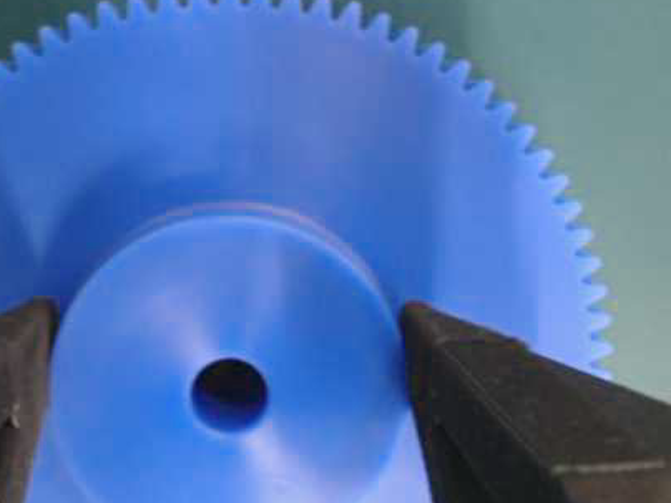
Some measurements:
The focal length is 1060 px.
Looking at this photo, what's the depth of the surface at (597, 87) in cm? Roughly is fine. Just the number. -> 19
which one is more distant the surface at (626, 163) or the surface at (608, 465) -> surface at (626, 163)
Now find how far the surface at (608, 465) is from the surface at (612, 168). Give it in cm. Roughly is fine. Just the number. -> 11
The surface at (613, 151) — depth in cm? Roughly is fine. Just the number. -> 20
